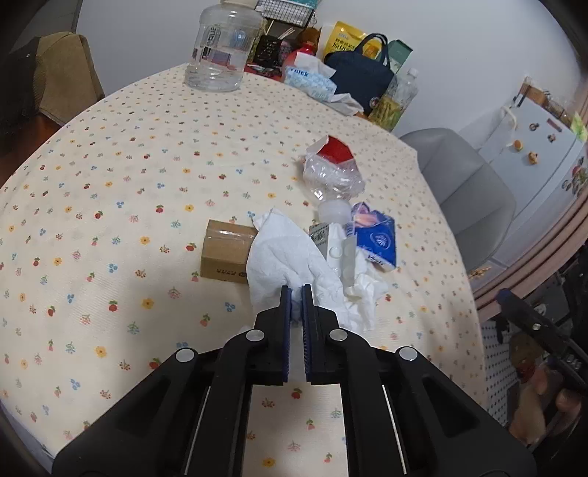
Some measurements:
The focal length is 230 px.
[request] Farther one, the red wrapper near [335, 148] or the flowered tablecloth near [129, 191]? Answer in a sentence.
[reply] Between the red wrapper near [335, 148] and the flowered tablecloth near [129, 191], the more distant from the lens is the red wrapper.
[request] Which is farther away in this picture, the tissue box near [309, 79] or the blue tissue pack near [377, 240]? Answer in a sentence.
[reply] Of the tissue box near [309, 79] and the blue tissue pack near [377, 240], the camera is farther from the tissue box.
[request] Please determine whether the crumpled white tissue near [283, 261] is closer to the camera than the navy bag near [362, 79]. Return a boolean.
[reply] true
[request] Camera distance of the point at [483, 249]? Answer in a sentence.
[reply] From the lens, the point at [483, 249] is about 17.9 inches away.
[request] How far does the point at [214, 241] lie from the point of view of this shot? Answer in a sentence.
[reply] The range from the camera to the point at [214, 241] is 5.3 inches.
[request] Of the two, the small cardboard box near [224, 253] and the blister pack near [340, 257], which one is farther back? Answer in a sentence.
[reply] Between the blister pack near [340, 257] and the small cardboard box near [224, 253], the one that lies farther from the camera is the blister pack.
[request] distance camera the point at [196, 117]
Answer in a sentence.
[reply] Relative to the camera, the point at [196, 117] sits at a depth of 10.4 inches.
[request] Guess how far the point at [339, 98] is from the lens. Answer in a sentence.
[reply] The point at [339, 98] is at a depth of 22.3 inches.
